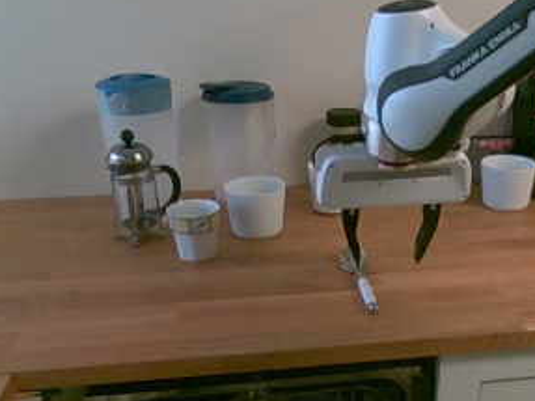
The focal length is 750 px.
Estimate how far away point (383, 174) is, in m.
0.95
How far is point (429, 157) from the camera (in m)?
0.77
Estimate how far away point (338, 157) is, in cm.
92.6
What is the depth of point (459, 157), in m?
0.94
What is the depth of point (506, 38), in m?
0.68
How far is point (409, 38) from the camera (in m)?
0.82
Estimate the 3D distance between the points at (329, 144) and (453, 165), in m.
0.16
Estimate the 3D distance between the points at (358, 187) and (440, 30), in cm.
22.3
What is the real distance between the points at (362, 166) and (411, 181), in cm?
6.8
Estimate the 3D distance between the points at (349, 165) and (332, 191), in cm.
4.2
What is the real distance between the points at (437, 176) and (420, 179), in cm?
2.3
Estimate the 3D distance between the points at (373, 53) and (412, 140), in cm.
14.9
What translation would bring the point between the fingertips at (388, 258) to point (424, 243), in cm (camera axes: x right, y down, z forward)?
4.7, -2.0, -2.1
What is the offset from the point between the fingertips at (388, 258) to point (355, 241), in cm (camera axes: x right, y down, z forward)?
-4.7, -2.2, -3.7
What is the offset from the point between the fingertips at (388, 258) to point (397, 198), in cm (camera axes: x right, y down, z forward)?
0.8, -7.6, -7.6
